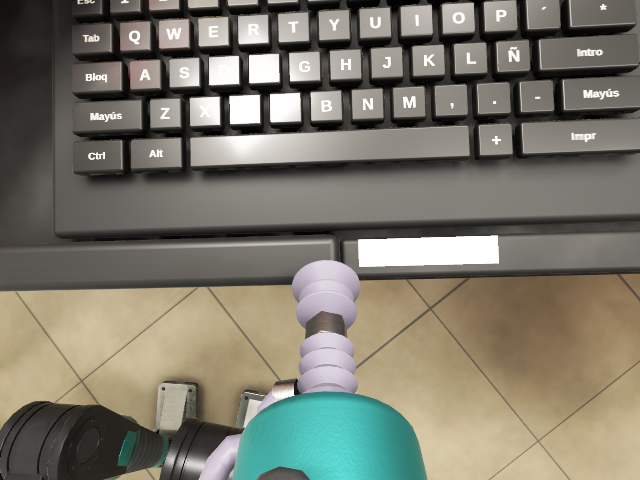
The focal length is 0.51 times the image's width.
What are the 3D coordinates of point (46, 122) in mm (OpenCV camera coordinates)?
(-149, -64, 184)

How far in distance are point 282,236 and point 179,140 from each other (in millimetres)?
66

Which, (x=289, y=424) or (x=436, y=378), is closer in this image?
(x=289, y=424)

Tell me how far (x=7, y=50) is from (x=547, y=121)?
0.924 ft

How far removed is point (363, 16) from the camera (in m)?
0.157

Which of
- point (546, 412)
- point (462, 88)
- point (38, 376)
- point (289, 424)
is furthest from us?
point (38, 376)

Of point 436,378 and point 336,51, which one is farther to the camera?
point 436,378

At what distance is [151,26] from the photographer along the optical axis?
0.532 ft

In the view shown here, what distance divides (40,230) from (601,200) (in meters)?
0.284

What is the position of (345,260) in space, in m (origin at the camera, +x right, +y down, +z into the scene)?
(0.012, 0.010, 0.164)

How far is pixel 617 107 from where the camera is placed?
5.94 inches

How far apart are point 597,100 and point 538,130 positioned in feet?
0.095

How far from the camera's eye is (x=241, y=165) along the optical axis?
158mm

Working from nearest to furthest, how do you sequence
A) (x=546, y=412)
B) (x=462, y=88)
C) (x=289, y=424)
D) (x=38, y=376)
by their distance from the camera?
(x=289, y=424) < (x=462, y=88) < (x=546, y=412) < (x=38, y=376)

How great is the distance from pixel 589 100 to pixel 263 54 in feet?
0.489

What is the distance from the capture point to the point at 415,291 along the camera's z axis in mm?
830

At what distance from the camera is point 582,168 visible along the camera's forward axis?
0.159 metres

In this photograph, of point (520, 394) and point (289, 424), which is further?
point (520, 394)

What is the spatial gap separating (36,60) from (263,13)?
130 millimetres

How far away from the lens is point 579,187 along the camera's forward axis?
15.9 centimetres

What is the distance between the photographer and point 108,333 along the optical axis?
2.819 ft

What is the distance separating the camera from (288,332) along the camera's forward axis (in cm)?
84.0

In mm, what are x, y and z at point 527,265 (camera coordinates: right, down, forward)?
(98, 12, 161)
